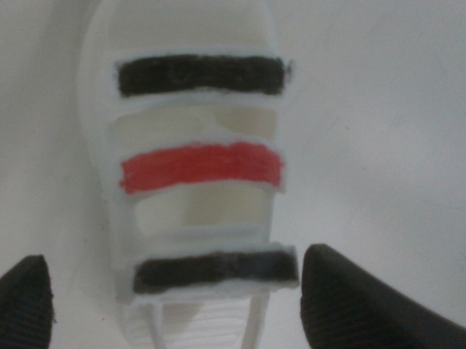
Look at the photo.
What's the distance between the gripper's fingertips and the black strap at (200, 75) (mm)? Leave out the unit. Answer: 55
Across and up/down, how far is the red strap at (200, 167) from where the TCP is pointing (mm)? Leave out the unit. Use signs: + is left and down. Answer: -3, -34
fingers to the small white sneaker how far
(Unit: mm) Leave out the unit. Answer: 39
